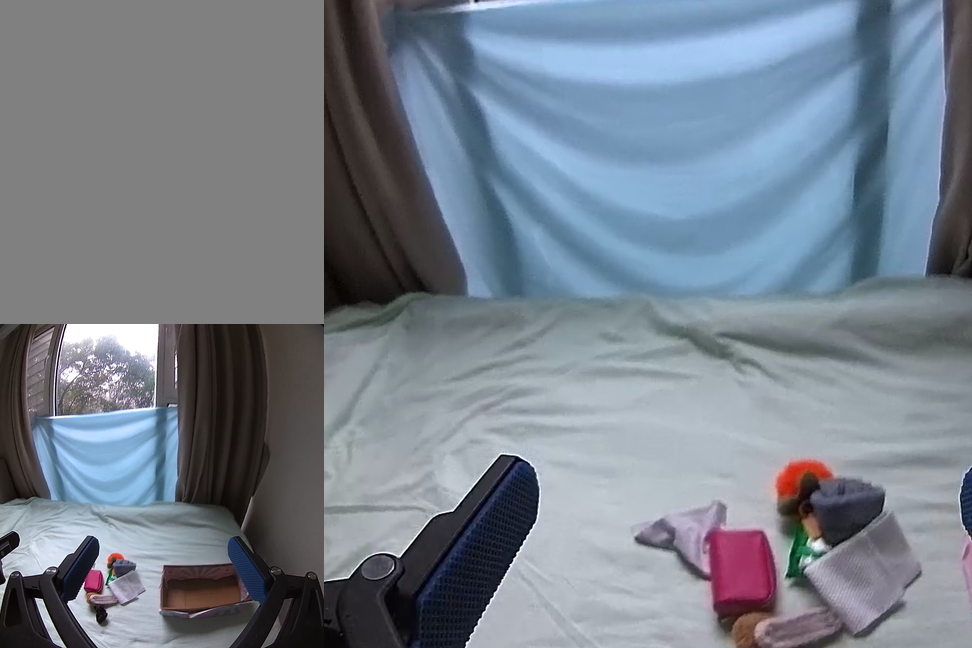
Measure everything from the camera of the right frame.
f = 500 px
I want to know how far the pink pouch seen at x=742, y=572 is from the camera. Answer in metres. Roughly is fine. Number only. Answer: 0.49
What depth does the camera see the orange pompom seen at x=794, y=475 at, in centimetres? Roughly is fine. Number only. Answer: 57
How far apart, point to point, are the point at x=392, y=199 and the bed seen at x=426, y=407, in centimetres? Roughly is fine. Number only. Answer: 51
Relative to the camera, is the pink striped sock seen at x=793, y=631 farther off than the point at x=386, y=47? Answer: No.
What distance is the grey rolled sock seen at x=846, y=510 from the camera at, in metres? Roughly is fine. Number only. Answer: 0.49
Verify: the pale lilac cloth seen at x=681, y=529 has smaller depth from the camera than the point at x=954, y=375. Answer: Yes.
